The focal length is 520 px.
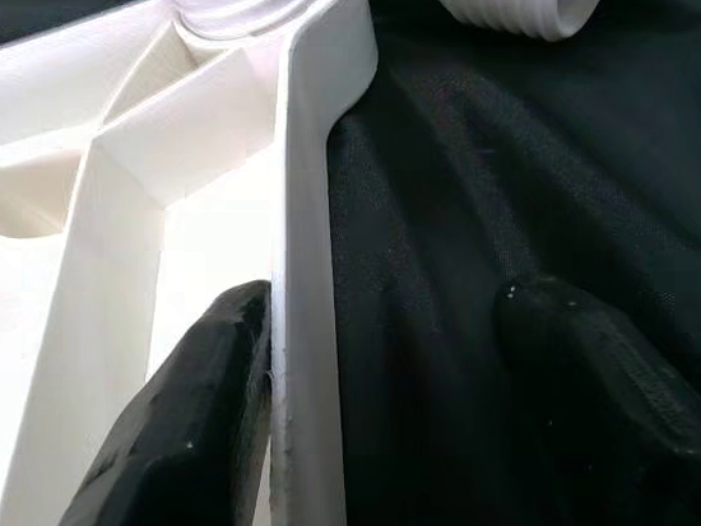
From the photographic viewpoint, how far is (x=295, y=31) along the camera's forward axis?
5.01 inches

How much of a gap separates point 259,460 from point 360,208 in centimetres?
7.4

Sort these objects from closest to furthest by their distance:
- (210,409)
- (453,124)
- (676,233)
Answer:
(210,409) < (676,233) < (453,124)

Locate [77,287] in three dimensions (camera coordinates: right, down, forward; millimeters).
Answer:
(-66, 6, 125)

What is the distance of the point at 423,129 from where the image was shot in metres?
0.140

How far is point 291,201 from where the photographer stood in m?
0.107

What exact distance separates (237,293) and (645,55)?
120 mm

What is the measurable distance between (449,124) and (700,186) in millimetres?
60

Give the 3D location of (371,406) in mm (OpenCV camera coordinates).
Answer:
(4, 30, 108)

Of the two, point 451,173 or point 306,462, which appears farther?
point 451,173

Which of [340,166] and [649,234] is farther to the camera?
[340,166]

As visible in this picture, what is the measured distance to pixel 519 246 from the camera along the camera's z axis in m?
0.116

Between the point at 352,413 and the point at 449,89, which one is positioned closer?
the point at 352,413

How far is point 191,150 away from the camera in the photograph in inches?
6.04

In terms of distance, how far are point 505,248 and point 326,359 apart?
0.153ft

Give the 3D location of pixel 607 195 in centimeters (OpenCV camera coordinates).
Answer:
(5.6, -1.5, 11.3)

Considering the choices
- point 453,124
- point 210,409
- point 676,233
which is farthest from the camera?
point 453,124

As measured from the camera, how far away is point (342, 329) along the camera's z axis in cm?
11.7

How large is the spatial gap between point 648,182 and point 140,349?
0.424ft

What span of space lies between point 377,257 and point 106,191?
0.079 metres

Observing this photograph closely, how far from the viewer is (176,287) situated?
0.149 meters

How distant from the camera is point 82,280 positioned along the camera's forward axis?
12.8 cm

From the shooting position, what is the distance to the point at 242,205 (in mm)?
153
